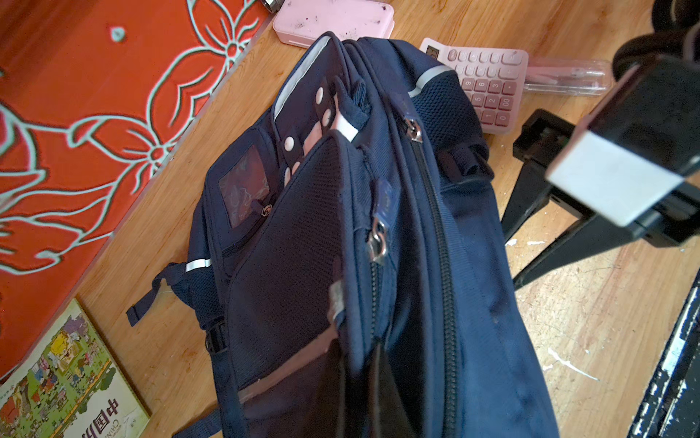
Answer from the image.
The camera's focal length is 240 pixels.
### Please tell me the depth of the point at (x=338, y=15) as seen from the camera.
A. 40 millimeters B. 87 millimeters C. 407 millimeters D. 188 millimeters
C

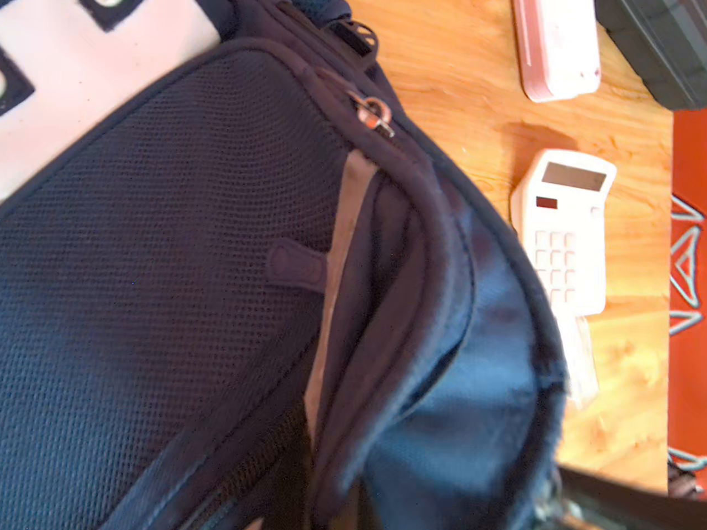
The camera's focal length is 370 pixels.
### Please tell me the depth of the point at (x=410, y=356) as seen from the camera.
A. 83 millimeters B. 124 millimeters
A

